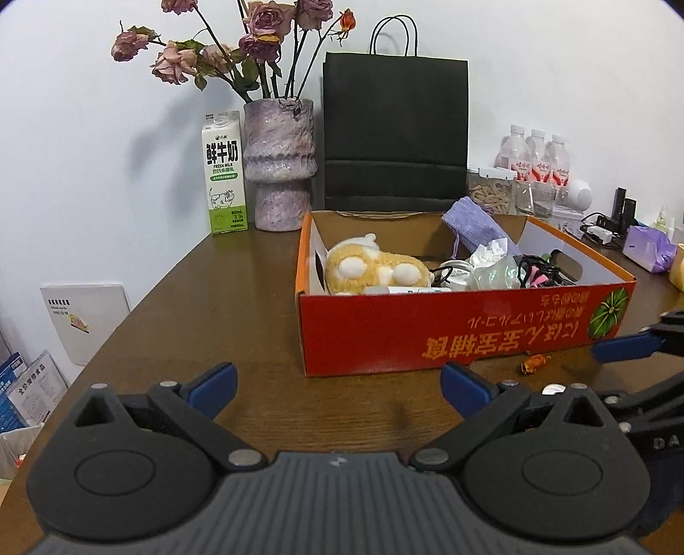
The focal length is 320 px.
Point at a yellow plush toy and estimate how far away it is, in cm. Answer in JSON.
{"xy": [377, 272], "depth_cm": 29.6}
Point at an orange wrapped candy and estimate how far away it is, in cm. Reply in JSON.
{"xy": [533, 363], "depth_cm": 21.6}
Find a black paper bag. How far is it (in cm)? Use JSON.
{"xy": [396, 133], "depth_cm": 49.9}
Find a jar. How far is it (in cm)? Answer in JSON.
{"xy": [490, 191], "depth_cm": 53.8}
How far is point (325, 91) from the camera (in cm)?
47.2
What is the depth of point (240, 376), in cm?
23.4
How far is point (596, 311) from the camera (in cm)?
22.3
